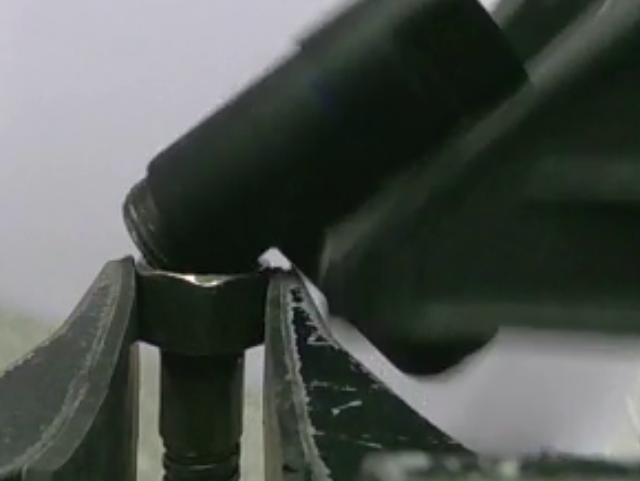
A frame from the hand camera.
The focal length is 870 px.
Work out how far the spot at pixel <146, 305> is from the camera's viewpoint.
13.2 cm
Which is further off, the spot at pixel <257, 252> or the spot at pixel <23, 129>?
the spot at pixel <23, 129>
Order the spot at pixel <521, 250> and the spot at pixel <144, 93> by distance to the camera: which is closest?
the spot at pixel <521, 250>
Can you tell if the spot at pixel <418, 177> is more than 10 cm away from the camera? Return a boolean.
true
